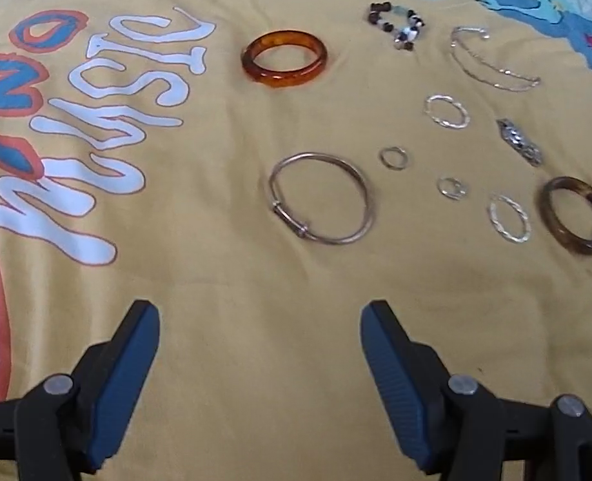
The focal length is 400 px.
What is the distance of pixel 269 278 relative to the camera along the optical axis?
21.5 centimetres

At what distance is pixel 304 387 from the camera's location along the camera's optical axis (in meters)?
0.187

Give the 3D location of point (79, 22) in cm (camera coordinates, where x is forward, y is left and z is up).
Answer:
(32.6, 22.7, 22.8)

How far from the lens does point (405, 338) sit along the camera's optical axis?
0.321 ft

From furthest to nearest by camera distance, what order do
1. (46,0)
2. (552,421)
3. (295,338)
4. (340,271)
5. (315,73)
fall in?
(46,0) → (315,73) → (340,271) → (295,338) → (552,421)

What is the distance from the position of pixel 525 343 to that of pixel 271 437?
0.159 metres

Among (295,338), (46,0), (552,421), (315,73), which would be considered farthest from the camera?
(46,0)

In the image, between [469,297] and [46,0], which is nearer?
[469,297]

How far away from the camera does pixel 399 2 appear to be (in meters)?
0.387

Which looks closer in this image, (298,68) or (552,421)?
(552,421)

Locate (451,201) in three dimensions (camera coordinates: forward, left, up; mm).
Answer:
(259, -108, 25)

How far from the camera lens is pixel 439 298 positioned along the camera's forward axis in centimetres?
22.0

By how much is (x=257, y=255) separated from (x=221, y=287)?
28mm

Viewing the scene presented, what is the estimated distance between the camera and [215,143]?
259mm

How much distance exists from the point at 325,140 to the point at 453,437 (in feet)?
0.763

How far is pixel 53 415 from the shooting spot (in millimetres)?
62

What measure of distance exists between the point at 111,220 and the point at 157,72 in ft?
0.491

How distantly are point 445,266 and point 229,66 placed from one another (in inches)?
9.07

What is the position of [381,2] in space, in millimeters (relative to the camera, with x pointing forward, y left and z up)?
(381, -102, 264)

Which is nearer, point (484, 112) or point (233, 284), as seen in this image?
point (233, 284)

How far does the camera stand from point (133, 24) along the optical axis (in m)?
0.325

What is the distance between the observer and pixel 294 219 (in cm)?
23.5

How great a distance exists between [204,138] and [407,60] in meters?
0.206
